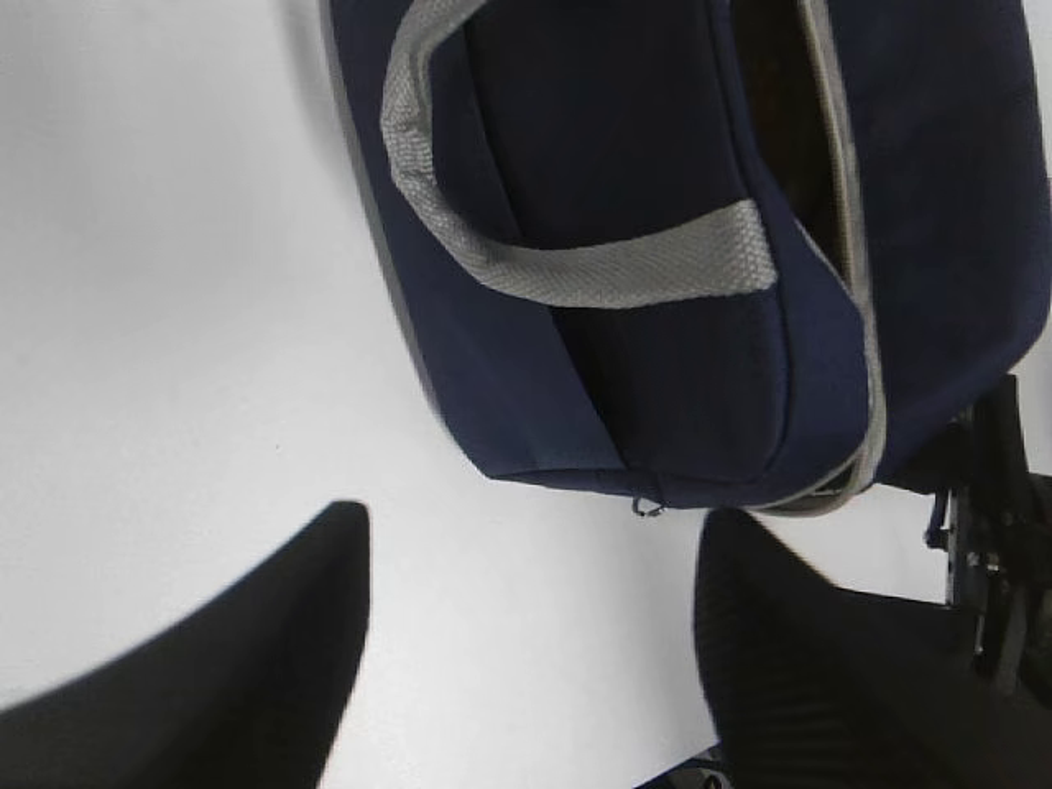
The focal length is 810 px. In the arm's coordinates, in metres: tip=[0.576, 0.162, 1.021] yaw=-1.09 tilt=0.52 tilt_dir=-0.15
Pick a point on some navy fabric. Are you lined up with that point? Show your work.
Navy fabric: at (944, 107)
Spot straight below the gripper: (350, 464)
Offset right in the image: about 0.129 m
Offset up in the image: about 0.105 m
Image right, in the arm's axes = (cos(yaw), sin(yaw)) = (cos(-1.09), sin(-1.09)) = (0.462, -0.887)
Image up, in the arm's axes = (-sin(yaw), cos(yaw)) = (0.887, 0.462)
Move = offset right * image right + offset up * image up = 0.129 * (0.462, -0.887) + 0.105 * (0.887, 0.462) = (0.153, -0.066) m
Target = tip + move = (0.576, 0.162) + (0.153, -0.066) = (0.729, 0.096) m
Distance to move = sqrt(0.153^2 + (-0.066)^2) = 0.167 m
Lined up (within 0.02 m)? 0.167 >= 0.02, so no
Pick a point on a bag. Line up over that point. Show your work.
Bag: at (717, 247)
Spot straight below the gripper: (350, 464)
Offset right in the image: about 0.044 m
Offset up in the image: about 0.057 m
Image right, in the arm's axes = (cos(yaw), sin(yaw)) = (cos(-1.09), sin(-1.09)) = (0.462, -0.887)
Image up, in the arm's axes = (-sin(yaw), cos(yaw)) = (0.887, 0.462)
Move = offset right * image right + offset up * image up = 0.044 * (0.462, -0.887) + 0.057 * (0.887, 0.462) = (0.071, -0.013) m
Target = tip + move = (0.576, 0.162) + (0.071, -0.013) = (0.647, 0.149) m
Distance to move = sqrt(0.071^2 + (-0.013)^2) = 0.072 m
Lined up to begin with (within 0.02 m)? 0.072 >= 0.02, so no
